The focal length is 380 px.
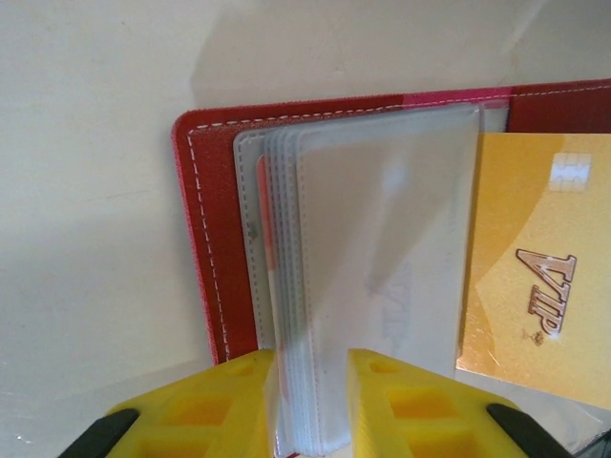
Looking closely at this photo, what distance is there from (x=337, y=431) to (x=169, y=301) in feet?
0.21

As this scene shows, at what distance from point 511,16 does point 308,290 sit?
0.326 ft

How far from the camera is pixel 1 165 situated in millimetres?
66

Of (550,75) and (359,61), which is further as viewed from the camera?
(550,75)

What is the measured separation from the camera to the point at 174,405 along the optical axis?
6.7cm

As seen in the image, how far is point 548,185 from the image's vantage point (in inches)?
3.85

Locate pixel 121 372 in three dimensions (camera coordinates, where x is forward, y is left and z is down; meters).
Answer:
(0.088, 0.043, 0.034)

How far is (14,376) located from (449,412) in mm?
86

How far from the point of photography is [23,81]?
6.4 cm

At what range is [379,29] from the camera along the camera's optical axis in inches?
3.59

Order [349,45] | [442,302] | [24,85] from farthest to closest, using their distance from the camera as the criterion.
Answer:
[442,302] → [349,45] → [24,85]

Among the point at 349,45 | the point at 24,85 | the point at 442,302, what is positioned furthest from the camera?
the point at 442,302

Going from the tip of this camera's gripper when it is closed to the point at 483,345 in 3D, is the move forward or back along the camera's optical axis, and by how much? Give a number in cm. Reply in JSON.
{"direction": "forward", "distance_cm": 2.9}

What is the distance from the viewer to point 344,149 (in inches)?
3.22

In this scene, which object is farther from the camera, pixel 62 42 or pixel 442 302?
pixel 442 302

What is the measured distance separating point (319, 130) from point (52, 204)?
0.05 metres

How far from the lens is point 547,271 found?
104mm

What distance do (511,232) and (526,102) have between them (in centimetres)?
4.3

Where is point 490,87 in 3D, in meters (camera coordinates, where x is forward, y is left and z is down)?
(0.114, -0.056, -0.043)

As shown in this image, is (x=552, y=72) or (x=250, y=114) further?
(x=552, y=72)

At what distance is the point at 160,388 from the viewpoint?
0.233 ft

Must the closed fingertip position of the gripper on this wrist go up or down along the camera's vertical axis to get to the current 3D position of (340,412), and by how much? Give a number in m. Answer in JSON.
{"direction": "down", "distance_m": 0.018}

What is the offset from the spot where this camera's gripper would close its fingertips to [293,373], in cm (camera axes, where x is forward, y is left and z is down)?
(0.4, 0.5, 0.3)

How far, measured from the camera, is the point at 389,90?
0.321ft

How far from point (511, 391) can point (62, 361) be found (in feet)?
0.62

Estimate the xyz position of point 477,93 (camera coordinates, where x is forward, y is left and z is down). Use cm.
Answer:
(10.9, -5.0, -3.9)

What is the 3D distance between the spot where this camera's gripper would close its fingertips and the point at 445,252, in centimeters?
4.9
